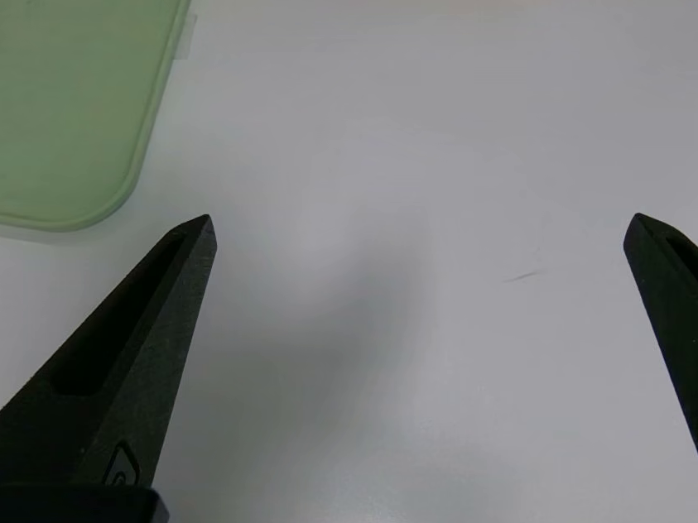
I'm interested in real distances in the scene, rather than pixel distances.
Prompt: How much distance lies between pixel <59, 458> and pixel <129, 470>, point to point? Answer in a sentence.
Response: The real-world distance between pixel <59, 458> and pixel <129, 470> is approximately 1.5cm.

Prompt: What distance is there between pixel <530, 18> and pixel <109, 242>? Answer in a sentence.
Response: The vector from pixel <530, 18> to pixel <109, 242> has a length of 27.5cm.

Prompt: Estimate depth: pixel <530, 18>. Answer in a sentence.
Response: The estimated depth of pixel <530, 18> from the camera is 32.7cm.

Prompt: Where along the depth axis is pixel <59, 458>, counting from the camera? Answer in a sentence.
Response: The estimated depth of pixel <59, 458> from the camera is 6.5cm.

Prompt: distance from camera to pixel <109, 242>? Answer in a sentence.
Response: From the viewpoint of this photo, pixel <109, 242> is 25.4cm away.

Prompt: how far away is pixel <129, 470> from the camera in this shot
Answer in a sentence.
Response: The depth of pixel <129, 470> is 7.9cm.

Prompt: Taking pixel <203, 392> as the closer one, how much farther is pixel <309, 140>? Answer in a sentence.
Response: The additional distance from the camera to pixel <309, 140>, beyond pixel <203, 392>, is 4.3cm.

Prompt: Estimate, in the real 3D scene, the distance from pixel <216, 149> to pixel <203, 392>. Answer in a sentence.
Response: The segment joining pixel <216, 149> and pixel <203, 392> has a length of 12.0cm.

